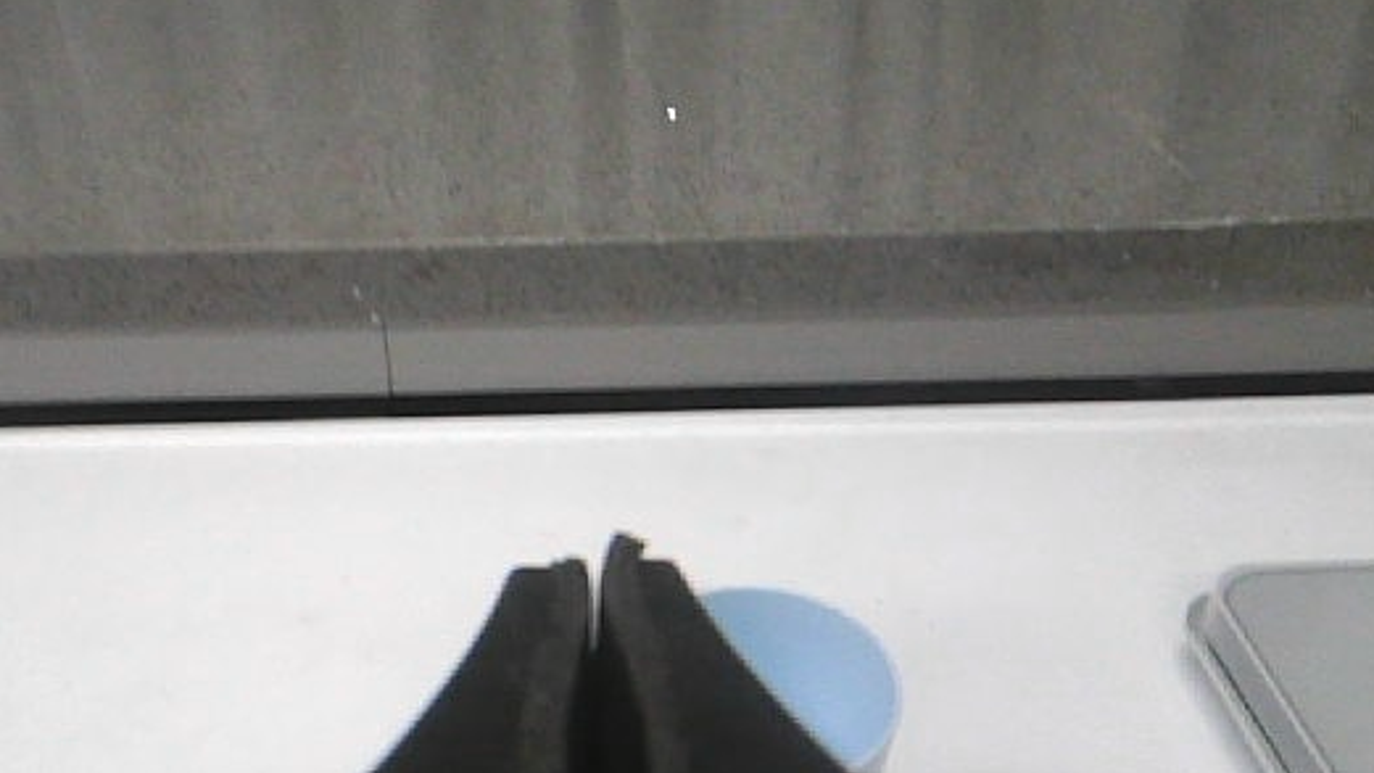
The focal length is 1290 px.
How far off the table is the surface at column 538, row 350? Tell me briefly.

Relative to the table, the height of the surface at column 538, row 350 is 35 millimeters.

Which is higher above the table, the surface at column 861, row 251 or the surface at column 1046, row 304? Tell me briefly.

The one that's higher is the surface at column 861, row 251.

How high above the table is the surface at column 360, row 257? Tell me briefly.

Relative to the table, the height of the surface at column 360, row 257 is 87 millimeters.

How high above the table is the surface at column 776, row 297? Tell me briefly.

Measured up from the table, the surface at column 776, row 297 is at 63 millimeters.

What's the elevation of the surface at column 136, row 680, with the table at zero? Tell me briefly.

Relative to the table, the height of the surface at column 136, row 680 is 0 millimeters.

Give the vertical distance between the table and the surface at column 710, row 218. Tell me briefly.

Relative to the table, the height of the surface at column 710, row 218 is 94 millimeters.

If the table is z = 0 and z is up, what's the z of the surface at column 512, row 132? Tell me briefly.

The surface at column 512, row 132 is 92 millimeters above the table.

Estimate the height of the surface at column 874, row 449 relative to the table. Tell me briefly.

Measured up from the table, the surface at column 874, row 449 is at 0 millimeters.

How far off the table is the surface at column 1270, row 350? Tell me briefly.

Measured up from the table, the surface at column 1270, row 350 is at 23 millimeters.

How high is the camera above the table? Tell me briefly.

The camera is 344 millimeters above the table.

